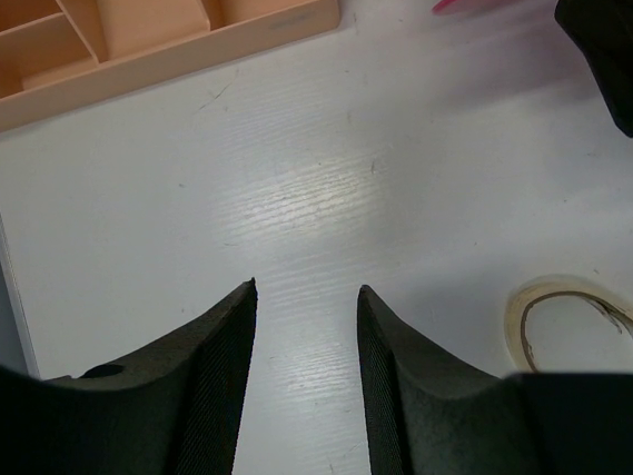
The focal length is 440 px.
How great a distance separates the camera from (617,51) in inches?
6.88

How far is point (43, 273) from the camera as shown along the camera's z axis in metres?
0.340

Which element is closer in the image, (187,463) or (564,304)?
(187,463)

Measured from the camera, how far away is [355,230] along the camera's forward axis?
306 mm

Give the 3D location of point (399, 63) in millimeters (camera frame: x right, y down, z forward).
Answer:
(58, -121, 302)

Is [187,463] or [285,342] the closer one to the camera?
[187,463]

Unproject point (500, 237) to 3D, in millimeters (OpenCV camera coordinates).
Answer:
(124, 0, 292)

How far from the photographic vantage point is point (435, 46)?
29.8cm

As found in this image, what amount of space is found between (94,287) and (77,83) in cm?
14.8

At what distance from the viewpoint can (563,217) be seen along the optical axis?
0.940ft

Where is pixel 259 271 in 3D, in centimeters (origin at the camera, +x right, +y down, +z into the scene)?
(-4.1, 2.5, 31.5)

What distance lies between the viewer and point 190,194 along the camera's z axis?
0.323 meters

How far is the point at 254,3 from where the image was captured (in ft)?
1.026

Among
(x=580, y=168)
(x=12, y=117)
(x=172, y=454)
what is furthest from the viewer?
(x=12, y=117)

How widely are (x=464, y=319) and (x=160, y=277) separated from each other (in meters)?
0.221

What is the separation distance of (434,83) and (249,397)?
0.258m

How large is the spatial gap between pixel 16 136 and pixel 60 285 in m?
0.123

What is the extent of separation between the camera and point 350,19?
306 millimetres

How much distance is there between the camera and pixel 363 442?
30.5 cm

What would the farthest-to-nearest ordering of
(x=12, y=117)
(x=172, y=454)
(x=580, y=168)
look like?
1. (x=12, y=117)
2. (x=580, y=168)
3. (x=172, y=454)

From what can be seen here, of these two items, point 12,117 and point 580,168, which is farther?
point 12,117

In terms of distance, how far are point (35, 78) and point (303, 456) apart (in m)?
0.343

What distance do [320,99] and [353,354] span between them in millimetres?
182
